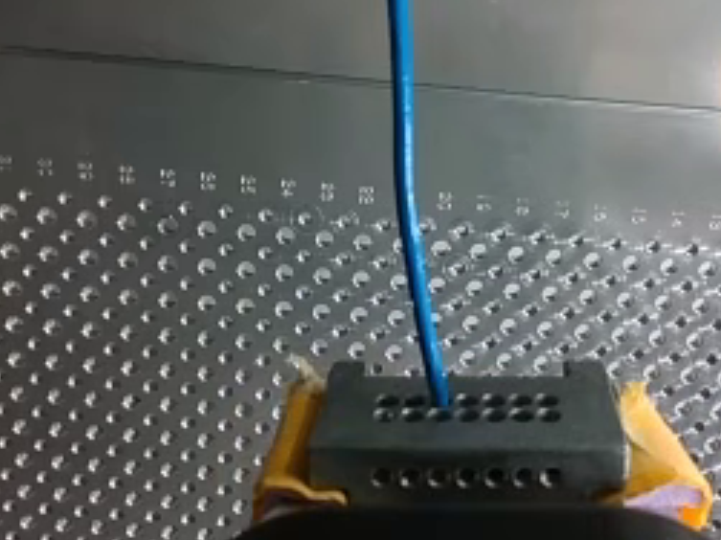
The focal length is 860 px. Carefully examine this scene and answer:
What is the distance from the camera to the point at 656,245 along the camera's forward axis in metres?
0.436

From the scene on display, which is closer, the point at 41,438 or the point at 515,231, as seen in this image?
the point at 515,231

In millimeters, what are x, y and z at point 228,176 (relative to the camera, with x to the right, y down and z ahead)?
(-66, -47, 446)

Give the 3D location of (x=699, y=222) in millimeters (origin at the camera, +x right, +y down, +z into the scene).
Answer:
(173, -24, 429)

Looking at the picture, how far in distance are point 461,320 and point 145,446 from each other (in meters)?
0.190

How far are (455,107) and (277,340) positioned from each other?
0.155 meters

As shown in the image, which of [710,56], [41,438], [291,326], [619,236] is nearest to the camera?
[710,56]

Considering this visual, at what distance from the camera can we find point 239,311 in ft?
1.530

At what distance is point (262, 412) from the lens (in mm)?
481

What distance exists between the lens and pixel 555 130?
1.388 ft

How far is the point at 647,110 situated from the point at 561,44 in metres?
0.054

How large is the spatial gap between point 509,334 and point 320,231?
0.114 m

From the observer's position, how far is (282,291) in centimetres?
46.1

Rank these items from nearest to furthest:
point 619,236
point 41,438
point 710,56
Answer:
point 710,56
point 619,236
point 41,438

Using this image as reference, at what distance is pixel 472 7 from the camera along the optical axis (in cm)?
41.1

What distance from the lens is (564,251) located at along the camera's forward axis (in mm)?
439

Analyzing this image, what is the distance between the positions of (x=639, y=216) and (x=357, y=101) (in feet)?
0.503

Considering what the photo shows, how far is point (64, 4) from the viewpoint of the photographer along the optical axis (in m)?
0.430

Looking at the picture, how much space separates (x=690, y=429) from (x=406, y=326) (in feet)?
0.551

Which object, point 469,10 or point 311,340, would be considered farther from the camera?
point 311,340

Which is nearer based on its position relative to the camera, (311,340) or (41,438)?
(311,340)

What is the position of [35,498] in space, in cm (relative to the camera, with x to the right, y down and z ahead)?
(-18.2, 12.9, 50.9)

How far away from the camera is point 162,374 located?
481mm
